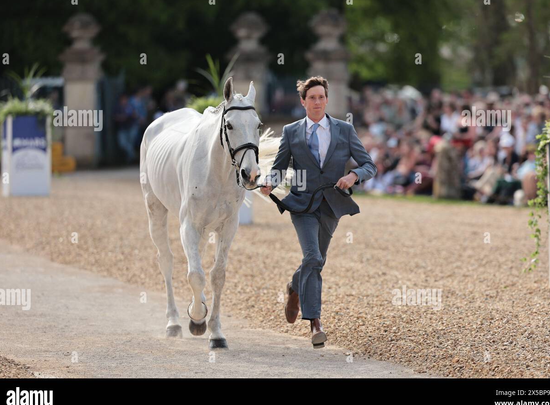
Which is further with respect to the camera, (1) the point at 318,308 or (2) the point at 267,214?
(2) the point at 267,214

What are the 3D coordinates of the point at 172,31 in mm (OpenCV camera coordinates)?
(-3064, -5113, 27836)

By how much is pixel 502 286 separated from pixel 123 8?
19041 mm

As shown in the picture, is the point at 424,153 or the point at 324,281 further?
the point at 424,153

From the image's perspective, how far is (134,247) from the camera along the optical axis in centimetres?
1212

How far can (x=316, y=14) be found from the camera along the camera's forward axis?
90.9 feet

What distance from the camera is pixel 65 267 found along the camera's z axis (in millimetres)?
11059

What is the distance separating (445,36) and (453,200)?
19370 mm

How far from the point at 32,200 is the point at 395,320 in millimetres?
11138

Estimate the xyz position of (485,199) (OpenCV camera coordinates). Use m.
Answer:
(3.99, -0.06, 17.63)

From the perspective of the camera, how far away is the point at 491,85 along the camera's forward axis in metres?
39.0

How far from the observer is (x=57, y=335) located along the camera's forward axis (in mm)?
7629

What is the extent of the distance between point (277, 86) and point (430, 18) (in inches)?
329

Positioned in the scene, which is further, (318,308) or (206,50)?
(206,50)

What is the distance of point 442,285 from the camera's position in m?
9.67

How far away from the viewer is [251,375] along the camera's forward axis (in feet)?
20.7

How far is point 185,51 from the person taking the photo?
92.6 feet

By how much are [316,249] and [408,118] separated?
64.7 feet

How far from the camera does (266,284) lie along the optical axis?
9745 mm

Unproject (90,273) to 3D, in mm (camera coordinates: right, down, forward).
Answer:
(-2132, 814, 10744)

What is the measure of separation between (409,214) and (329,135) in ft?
30.9

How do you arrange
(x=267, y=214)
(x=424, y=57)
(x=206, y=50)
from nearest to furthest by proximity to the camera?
1. (x=267, y=214)
2. (x=206, y=50)
3. (x=424, y=57)

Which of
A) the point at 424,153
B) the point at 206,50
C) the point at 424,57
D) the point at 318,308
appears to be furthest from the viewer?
the point at 424,57
